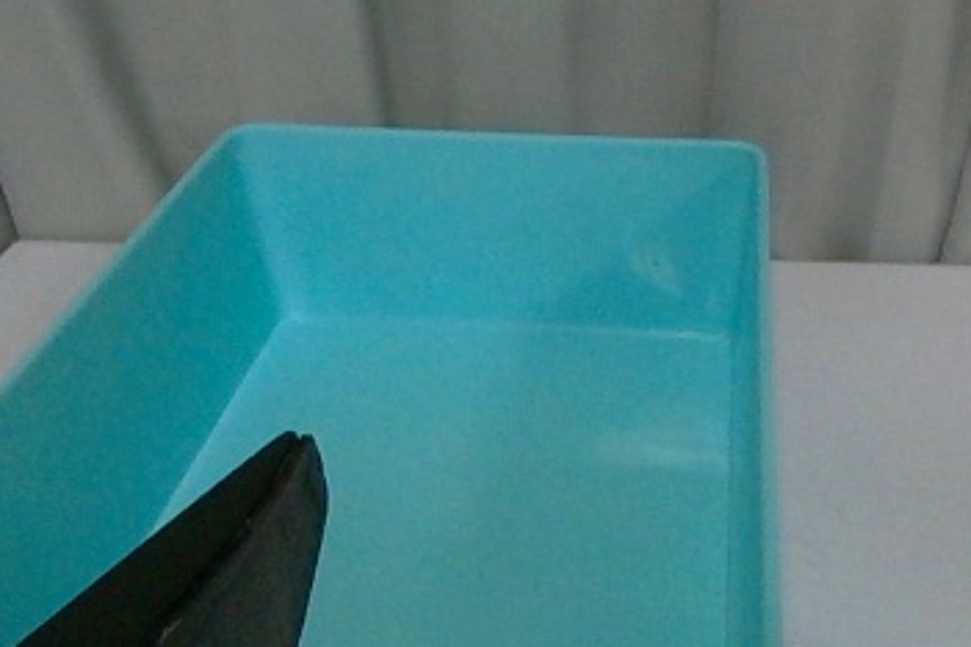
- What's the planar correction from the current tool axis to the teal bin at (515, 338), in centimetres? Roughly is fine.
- left 7 centimetres, down 24 centimetres
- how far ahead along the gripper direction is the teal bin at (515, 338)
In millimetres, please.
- roughly 344 millimetres
